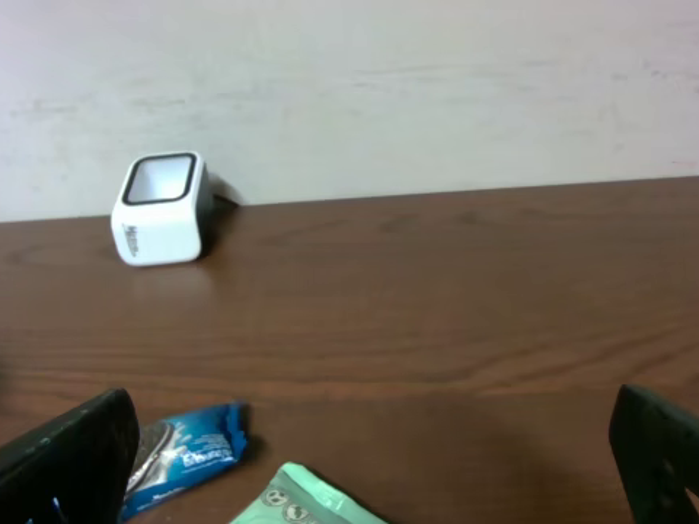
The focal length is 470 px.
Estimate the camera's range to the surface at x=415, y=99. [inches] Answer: It's 22.1 in away.
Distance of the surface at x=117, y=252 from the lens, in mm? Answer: The depth is 554 mm.
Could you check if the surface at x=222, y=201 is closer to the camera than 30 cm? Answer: no
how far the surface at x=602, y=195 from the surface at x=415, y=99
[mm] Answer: Approximately 259 mm.
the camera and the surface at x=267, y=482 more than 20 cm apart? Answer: yes
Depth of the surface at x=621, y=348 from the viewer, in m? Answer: 0.343 m, roughly.
